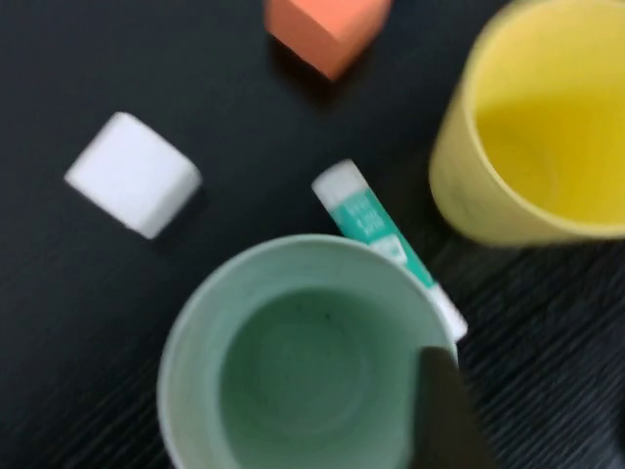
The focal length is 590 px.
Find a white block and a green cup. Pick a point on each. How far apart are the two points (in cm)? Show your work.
White block: at (132, 175), depth ≈ 23.6 cm
Green cup: at (294, 382), depth ≈ 22.2 cm
Difference across the image ≈ 10.2 cm
Depth difference = 23.6 − 22.2 = 1.4 cm
Total distance = √(difference across the image² + depth difference²) = √(10.2² + 1.4²) = 10.3 cm
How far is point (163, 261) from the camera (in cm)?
25.5
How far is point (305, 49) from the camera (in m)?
0.27
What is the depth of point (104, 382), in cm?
24.3
